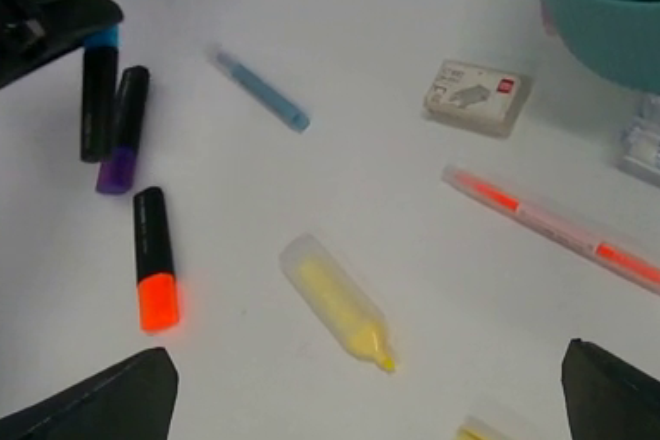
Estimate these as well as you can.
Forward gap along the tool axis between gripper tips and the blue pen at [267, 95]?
About 12.2 inches, forward only.
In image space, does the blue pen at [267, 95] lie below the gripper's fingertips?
No.
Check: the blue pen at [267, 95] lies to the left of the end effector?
Yes
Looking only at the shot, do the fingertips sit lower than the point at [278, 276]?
Yes.
